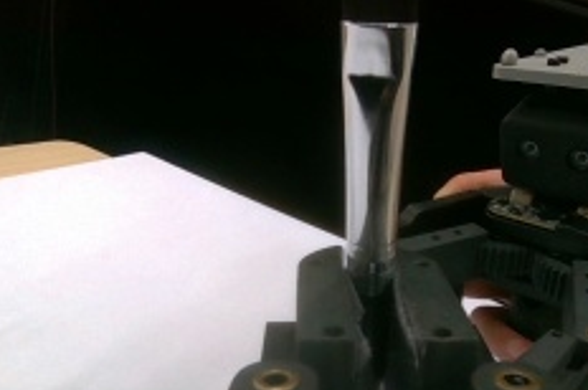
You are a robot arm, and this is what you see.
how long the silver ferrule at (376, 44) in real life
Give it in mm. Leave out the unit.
42
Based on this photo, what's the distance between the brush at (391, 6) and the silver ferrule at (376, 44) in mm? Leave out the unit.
5
